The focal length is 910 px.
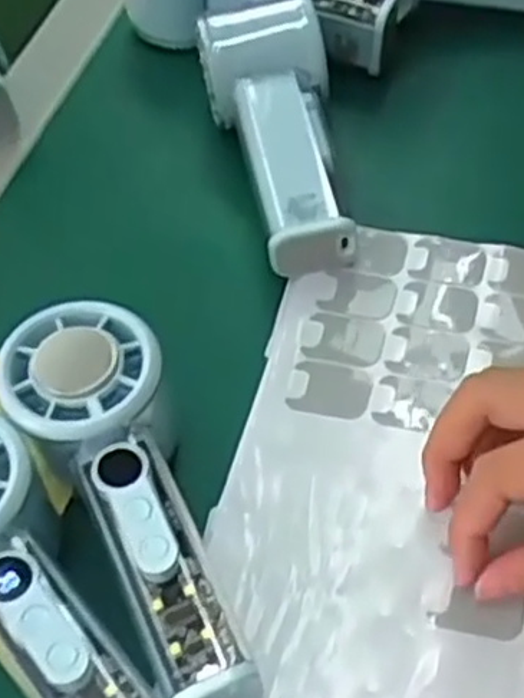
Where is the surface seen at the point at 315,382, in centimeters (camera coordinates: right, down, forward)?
(2.3, 1.4, 38.4)

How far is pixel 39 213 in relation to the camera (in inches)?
21.53

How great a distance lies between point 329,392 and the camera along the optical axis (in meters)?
0.382

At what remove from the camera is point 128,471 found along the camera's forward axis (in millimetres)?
316

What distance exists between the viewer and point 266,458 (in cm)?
36.3

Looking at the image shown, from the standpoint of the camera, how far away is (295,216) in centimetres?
40.3

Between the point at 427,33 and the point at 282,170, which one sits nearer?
the point at 282,170

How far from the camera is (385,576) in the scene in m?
0.329

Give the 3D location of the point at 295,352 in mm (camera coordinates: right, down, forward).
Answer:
(14, 2, 394)

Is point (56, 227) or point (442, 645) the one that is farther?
point (56, 227)

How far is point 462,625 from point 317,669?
5.4cm

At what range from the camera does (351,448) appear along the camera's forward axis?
0.364 meters

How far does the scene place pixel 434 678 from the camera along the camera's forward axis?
0.306 metres

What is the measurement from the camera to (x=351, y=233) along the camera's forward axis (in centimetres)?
40.2

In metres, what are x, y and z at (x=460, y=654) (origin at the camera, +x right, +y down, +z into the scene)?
(0.069, 0.107, 0.311)

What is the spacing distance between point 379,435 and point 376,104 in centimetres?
21.9

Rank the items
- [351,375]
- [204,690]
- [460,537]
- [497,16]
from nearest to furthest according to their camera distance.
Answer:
[204,690] → [460,537] → [351,375] → [497,16]

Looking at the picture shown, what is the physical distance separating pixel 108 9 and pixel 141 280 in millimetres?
153

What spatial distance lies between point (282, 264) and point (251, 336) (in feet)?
0.523

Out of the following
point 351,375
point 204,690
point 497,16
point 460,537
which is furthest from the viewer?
point 497,16

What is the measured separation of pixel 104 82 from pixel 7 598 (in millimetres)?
328

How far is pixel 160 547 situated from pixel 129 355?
7.6 cm
